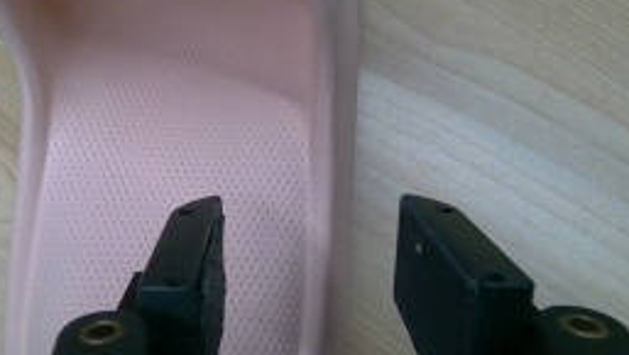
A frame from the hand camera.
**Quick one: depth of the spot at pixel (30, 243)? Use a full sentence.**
The distance between the lens and the spot at pixel (30, 243) is 0.129 metres.

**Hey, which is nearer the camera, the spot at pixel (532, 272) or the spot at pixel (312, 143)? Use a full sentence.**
Looking at the spot at pixel (532, 272) and the spot at pixel (312, 143), the camera sits closer to the spot at pixel (312, 143).

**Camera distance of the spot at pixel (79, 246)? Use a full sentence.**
The camera depth at the spot at pixel (79, 246) is 0.127 metres.

